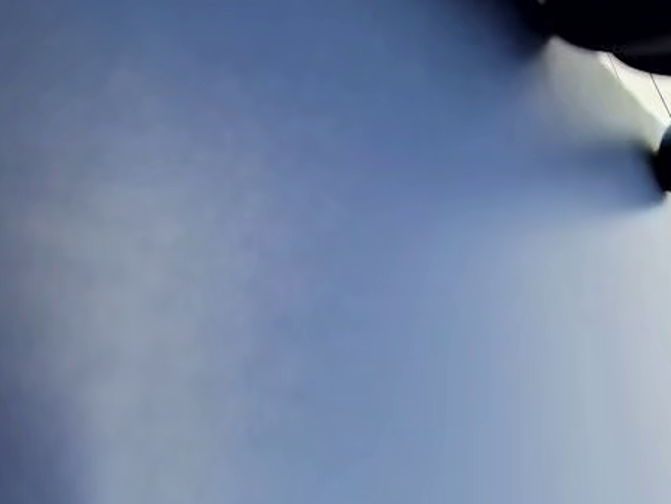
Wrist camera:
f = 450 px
(1) What depth would a depth sensor at the camera report for the point at x=670, y=226?
Solution: 109 mm, roughly.
(2) Can you tell how far the point at x=292, y=69 is from the camera?
Solution: Somewhere near 60 mm.
(3) Find which of the point at x=277, y=254 and the point at x=659, y=355 lies farther from the camera.
Solution: My answer is the point at x=659, y=355.
(4) In this photo, does the point at x=440, y=277 lie less than 200 mm from the point the shot was taken from?
Solution: Yes.
